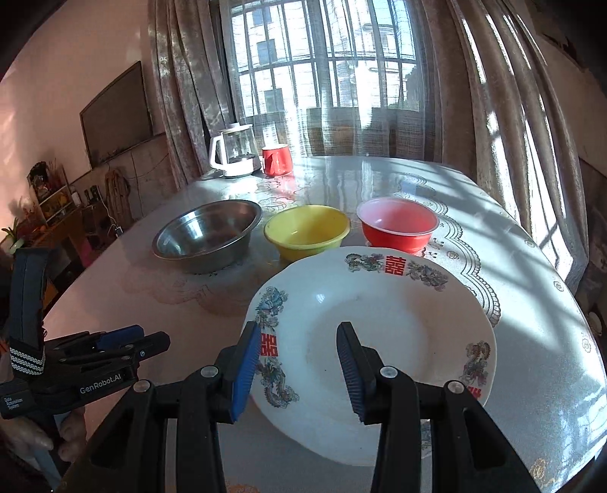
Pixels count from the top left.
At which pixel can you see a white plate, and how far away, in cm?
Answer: <379, 333>, 19cm
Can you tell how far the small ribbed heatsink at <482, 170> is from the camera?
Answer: This image doesn't seem to have a small ribbed heatsink in it.
